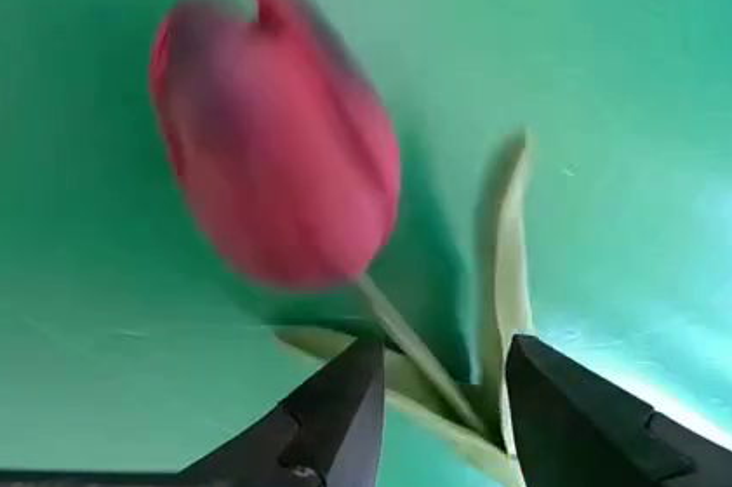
What would you say the width of the maroon tulip is (cm)?
Answer: The width of the maroon tulip is 3.9 centimeters.
How far back from the lens is the maroon tulip (cm)?
Answer: The z-distance from the camera to the maroon tulip is 9.1 centimeters.
